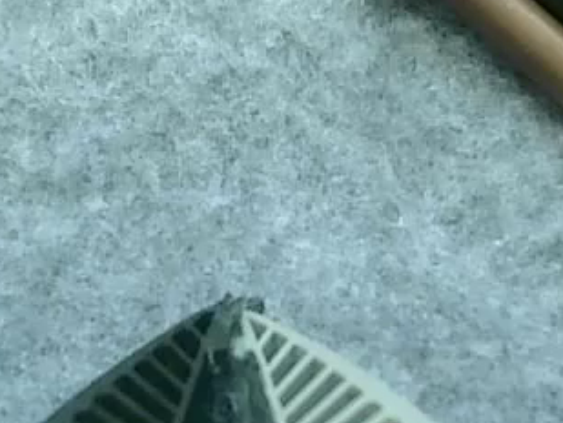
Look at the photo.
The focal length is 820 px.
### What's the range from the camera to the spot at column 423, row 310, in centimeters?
13.5 cm

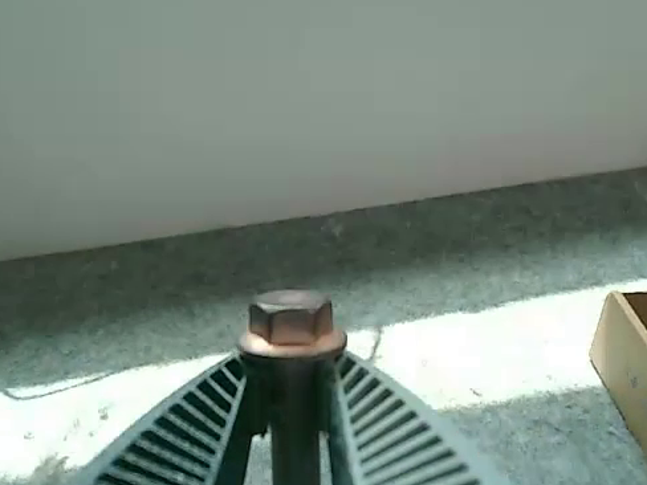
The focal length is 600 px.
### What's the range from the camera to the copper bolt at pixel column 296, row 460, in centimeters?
11.1 cm

